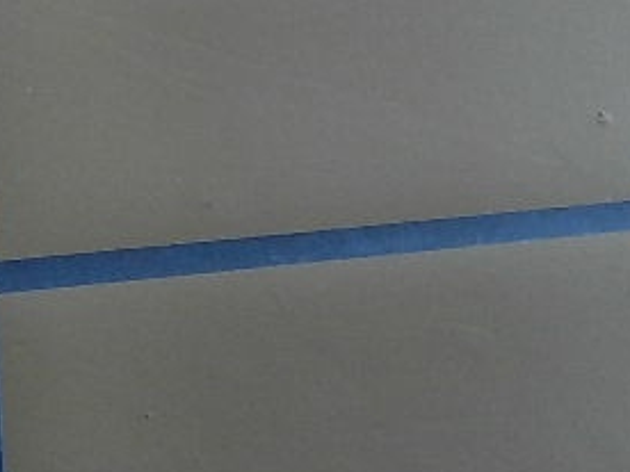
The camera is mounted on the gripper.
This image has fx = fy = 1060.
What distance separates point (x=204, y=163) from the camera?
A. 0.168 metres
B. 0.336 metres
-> B
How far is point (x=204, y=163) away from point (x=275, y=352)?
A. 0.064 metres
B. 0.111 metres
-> A
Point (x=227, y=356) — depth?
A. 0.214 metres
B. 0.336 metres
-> B
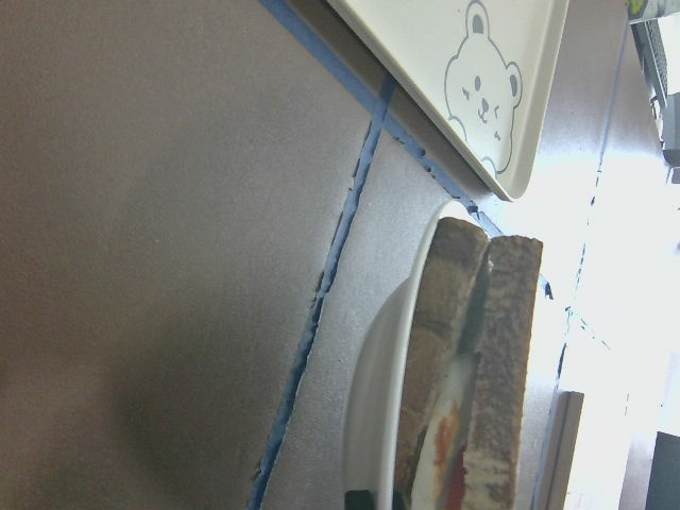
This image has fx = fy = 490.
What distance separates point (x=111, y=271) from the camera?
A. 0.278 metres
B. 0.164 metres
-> B
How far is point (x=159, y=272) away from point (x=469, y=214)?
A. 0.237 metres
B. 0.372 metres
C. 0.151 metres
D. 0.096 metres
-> A
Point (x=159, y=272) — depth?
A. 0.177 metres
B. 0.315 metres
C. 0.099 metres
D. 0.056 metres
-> A
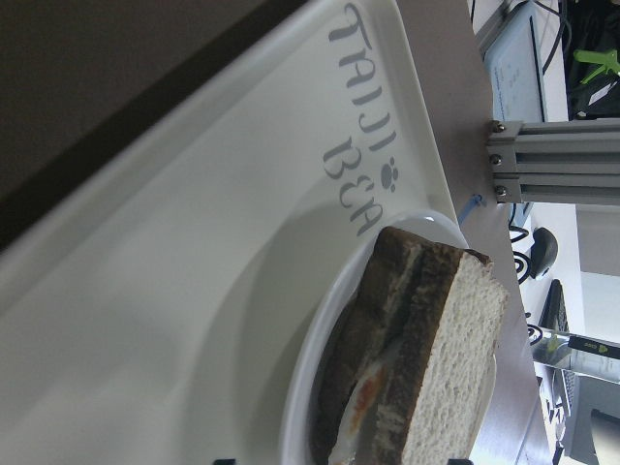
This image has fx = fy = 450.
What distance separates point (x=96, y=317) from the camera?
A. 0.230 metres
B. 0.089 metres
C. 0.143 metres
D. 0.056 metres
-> C
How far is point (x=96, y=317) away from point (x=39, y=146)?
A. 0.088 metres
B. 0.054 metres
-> B
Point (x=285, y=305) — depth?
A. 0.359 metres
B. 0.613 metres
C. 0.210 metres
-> C
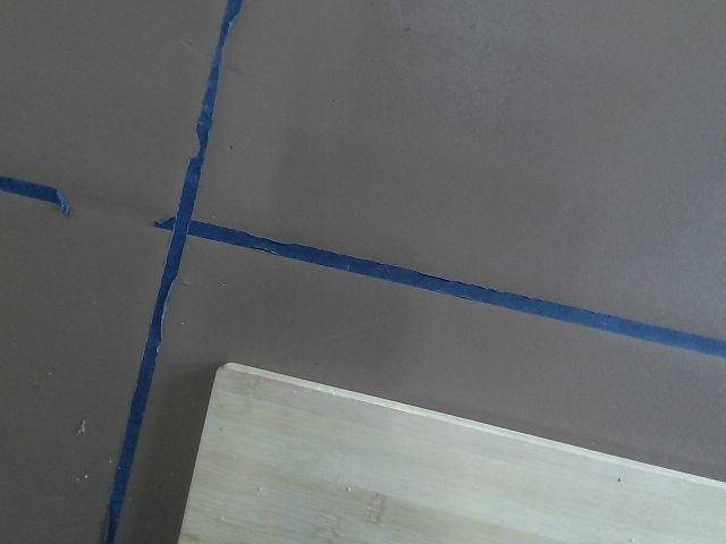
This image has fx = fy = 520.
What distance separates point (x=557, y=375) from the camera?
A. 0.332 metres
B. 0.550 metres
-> A
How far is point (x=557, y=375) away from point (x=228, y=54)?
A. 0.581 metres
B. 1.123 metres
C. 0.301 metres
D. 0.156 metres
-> C
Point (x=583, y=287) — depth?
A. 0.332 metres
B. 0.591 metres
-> A
